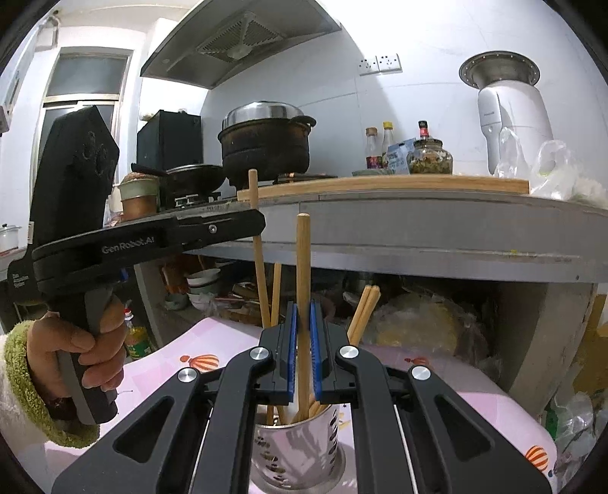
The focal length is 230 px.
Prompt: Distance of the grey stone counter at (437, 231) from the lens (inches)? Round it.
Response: 9 inches

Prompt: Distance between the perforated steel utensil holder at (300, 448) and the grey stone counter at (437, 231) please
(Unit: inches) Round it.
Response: 10 inches

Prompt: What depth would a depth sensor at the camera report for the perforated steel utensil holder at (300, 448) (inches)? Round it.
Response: 5 inches

